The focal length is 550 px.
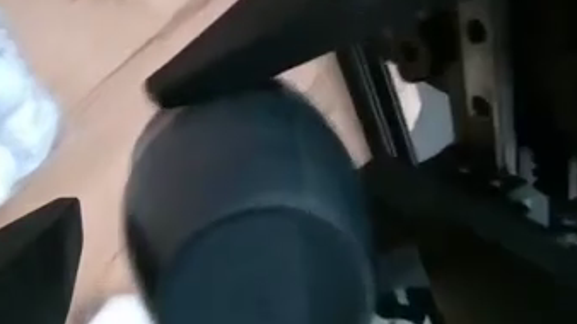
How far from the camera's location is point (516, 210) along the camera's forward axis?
0.499 feet

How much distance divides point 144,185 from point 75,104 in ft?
0.752

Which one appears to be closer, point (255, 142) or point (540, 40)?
point (255, 142)

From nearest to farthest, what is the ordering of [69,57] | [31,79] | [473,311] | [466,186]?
[473,311]
[466,186]
[31,79]
[69,57]

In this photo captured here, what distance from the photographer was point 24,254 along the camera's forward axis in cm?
7.6

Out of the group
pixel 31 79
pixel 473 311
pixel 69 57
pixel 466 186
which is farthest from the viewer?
pixel 69 57

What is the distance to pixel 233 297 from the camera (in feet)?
0.248

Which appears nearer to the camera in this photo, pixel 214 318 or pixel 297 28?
pixel 214 318

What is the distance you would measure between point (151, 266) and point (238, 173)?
1.8 centimetres

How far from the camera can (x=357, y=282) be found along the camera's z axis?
0.079 metres

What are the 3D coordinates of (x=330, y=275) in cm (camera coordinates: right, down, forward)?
(0.5, 1.5, 7.7)

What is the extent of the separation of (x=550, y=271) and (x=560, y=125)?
0.070 meters

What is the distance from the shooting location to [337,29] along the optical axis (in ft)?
0.341

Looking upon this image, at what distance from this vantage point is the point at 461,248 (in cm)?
9.9

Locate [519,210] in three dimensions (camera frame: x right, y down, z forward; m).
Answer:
(0.058, 0.012, 0.153)

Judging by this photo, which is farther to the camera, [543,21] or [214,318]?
[543,21]

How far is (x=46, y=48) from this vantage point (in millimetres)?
278

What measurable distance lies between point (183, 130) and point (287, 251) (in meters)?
0.031

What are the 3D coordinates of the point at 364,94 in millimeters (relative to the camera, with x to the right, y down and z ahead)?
(77, -72, 598)

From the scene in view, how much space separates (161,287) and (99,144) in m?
0.254

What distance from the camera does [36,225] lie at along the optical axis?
0.086m

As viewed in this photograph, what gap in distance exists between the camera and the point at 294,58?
0.103 metres

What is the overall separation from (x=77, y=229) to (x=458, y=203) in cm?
7.2
